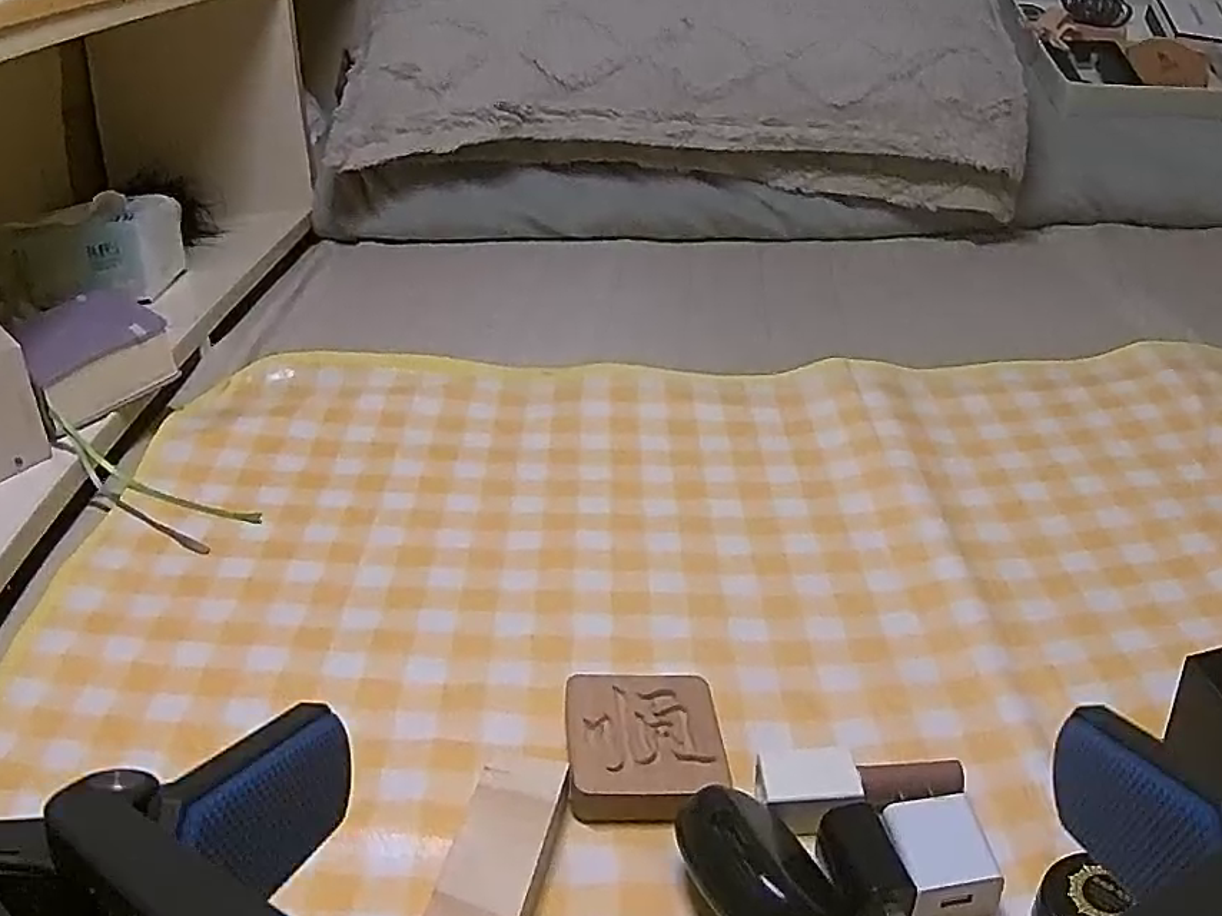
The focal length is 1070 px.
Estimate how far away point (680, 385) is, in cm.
78.9
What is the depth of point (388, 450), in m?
0.68
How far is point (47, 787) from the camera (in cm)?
38.7
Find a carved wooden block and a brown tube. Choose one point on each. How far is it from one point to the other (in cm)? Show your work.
Carved wooden block: at (644, 734), depth ~ 44.4 cm
Brown tube: at (937, 773), depth ~ 43.4 cm
Offset across the image ~ 12.6 cm
Depth offset = 44.4 - 43.4 = 1.0 cm
Straight-line distance = sqrt(offset across the image**2 + depth offset**2) = sqrt(12.6**2 + 1.0**2) = 12.6 cm
